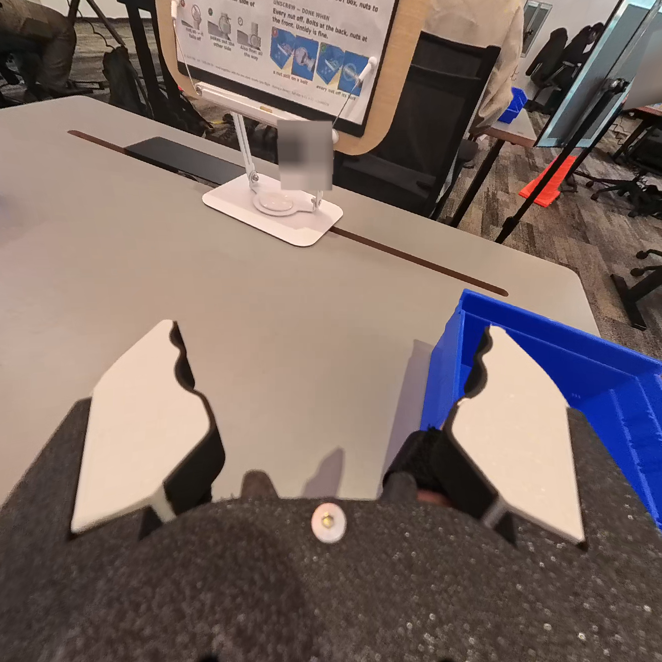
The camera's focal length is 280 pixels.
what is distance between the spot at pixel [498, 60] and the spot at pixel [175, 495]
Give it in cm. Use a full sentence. Between the spot at pixel [498, 60] and the spot at pixel [175, 495], the distance is 139.8 centimeters.
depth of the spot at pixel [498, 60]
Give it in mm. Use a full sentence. Looking through the camera, the spot at pixel [498, 60] is about 920 millimeters away.
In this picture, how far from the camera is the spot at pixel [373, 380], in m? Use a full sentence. The depth of the spot at pixel [373, 380] is 0.330 meters.
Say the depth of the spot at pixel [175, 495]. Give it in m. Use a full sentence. The z-distance from the camera to the spot at pixel [175, 495] is 0.060 meters.
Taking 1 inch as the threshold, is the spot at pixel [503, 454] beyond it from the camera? yes
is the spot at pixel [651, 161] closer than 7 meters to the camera yes
